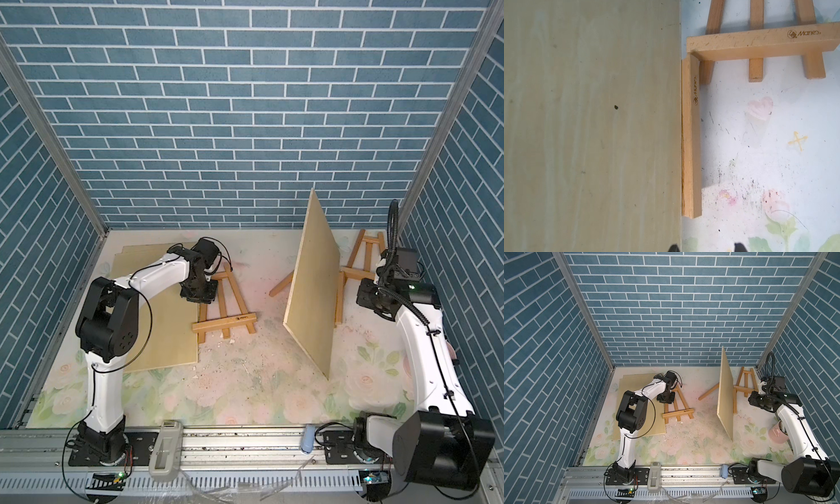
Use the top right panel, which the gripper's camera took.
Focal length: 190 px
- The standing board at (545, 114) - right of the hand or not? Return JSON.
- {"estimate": false}
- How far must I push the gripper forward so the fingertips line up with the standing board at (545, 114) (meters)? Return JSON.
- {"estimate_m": 0.065}
